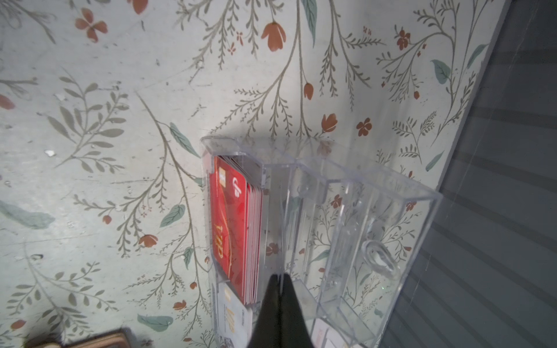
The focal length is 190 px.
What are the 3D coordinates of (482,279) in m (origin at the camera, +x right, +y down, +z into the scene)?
(0.286, 0.139, 0.274)

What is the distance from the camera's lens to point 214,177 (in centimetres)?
13.0

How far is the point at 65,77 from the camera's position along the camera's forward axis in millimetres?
104

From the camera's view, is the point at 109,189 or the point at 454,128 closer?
the point at 109,189

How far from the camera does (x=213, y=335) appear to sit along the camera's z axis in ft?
0.73

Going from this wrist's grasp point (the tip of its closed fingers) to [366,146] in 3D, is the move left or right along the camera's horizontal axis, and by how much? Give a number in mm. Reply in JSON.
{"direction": "right", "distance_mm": 89}

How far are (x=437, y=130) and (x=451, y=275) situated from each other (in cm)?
23.4

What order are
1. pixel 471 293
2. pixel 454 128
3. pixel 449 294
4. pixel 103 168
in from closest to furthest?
pixel 103 168 < pixel 454 128 < pixel 471 293 < pixel 449 294

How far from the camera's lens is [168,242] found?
0.526ft

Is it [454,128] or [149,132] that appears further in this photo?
[454,128]

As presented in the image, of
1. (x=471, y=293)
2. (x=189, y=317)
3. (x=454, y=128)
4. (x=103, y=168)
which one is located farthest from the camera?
(x=471, y=293)

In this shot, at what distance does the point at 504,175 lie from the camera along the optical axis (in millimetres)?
239

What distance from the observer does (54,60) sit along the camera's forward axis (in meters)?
0.10

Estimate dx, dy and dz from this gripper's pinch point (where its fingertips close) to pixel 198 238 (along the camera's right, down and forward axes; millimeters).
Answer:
(-68, 1, 75)

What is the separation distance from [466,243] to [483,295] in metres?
0.07

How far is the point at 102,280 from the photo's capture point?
0.501 ft

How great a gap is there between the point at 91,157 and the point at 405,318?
552 mm

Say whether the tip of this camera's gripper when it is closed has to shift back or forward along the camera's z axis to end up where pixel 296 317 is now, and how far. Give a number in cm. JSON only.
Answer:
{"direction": "back", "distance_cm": 2.6}

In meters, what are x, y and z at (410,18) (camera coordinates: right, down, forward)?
(0.109, -0.120, 0.161)

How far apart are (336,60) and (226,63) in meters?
0.09

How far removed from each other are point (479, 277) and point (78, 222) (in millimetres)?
456

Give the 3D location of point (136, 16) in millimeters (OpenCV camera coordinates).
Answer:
(-76, -79, 104)

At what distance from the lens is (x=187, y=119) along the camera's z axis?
131mm

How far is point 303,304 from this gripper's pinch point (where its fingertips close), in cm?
7.4

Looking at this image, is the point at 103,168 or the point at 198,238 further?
the point at 198,238

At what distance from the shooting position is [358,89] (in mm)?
169
